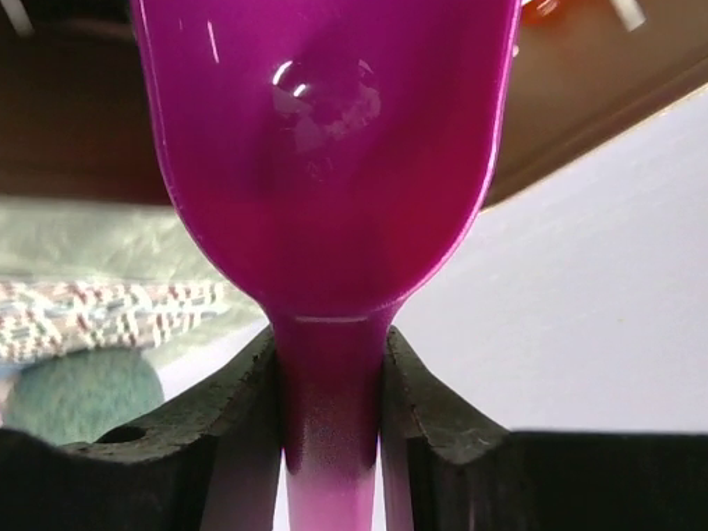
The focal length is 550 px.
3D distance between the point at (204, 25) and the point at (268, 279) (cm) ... 4.3
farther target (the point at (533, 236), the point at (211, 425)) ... point at (533, 236)
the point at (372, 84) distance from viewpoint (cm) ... 8.8
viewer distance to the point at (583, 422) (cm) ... 36.7
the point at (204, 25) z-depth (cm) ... 8.3
